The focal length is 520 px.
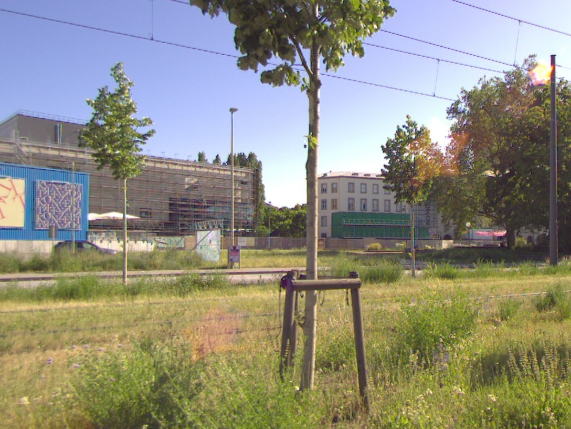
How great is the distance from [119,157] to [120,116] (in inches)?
42.8

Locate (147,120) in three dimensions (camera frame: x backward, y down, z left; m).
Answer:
(-15.48, -2.57, 3.85)

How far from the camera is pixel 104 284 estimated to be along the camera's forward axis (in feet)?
43.5

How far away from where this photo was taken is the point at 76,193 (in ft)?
182

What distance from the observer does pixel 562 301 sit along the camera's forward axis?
353 inches

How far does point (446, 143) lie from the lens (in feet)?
204

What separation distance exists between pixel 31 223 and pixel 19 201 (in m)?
2.23

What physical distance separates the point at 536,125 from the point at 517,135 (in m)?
1.87

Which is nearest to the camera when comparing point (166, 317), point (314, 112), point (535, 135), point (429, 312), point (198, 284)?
point (314, 112)

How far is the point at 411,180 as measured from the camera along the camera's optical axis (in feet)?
64.3

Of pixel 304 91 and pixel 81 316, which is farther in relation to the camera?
pixel 81 316

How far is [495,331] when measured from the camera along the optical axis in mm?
7411

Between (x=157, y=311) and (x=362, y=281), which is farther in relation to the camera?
(x=362, y=281)

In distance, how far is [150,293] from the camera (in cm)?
1297

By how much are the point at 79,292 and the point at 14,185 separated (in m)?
43.6

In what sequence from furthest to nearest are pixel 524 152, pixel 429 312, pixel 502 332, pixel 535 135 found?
pixel 535 135, pixel 524 152, pixel 502 332, pixel 429 312

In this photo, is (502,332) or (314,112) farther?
(502,332)

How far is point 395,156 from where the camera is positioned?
65.8ft

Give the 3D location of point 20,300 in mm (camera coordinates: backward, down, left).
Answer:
(-11612, 1751, 5487)

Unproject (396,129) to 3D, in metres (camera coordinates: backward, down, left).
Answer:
(-19.87, -3.19, -4.37)

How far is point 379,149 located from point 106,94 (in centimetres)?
1007

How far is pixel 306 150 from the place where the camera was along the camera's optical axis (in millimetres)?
4317

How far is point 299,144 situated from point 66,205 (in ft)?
180
